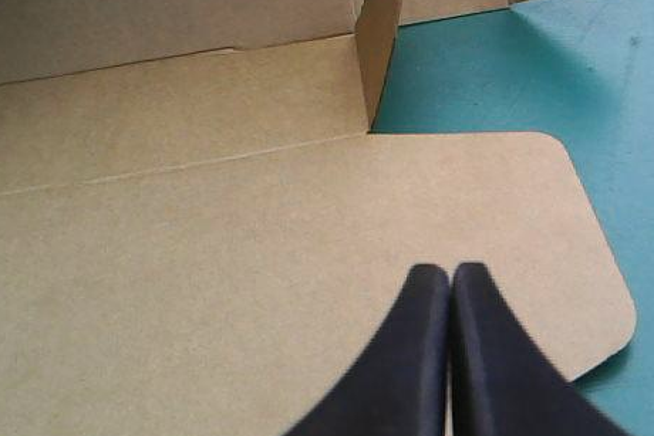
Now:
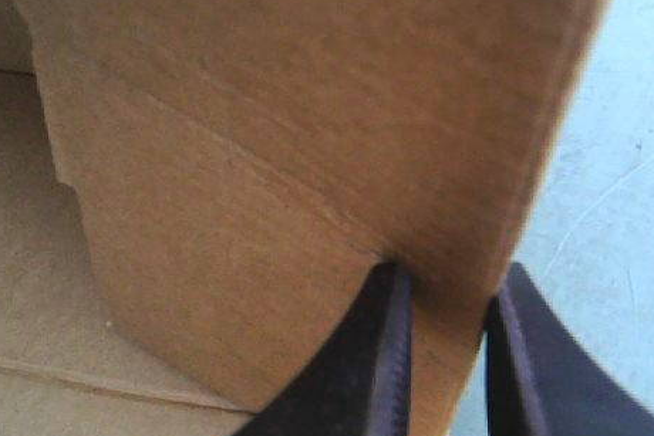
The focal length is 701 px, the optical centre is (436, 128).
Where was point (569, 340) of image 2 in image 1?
on the gripper
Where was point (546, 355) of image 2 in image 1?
on the gripper
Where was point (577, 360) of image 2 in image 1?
on the gripper
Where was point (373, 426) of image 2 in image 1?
on the gripper
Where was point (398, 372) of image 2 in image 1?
on the gripper
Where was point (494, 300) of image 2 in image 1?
on the gripper
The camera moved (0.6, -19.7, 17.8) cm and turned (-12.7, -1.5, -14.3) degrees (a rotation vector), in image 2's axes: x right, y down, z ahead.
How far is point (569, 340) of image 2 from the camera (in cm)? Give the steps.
In image 1: it moves with the camera, so can't triangulate
Depth ≈ 9.3 cm
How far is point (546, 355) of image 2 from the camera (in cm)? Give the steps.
In image 1: it moves with the camera, so can't triangulate
Depth ≈ 8.8 cm
